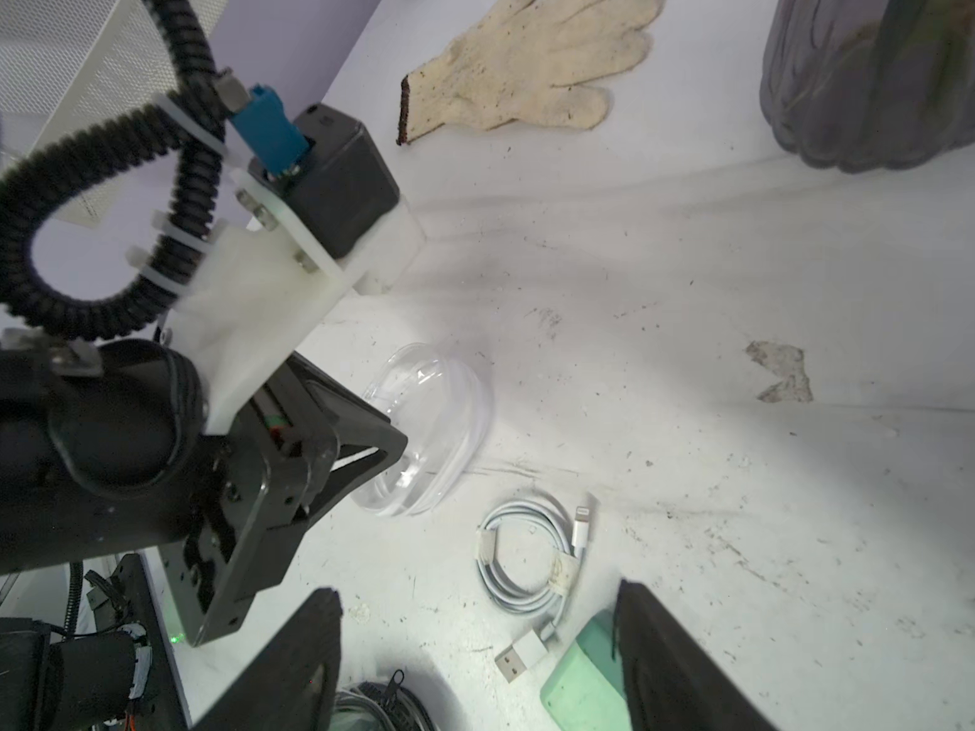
Relative to the hand, does the cream knitted glove fall on the left or right? Answer in JSON.
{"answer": "right"}
Would a move to the left bring the gripper in line with the dark ribbed vase? Answer in JSON.
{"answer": false}
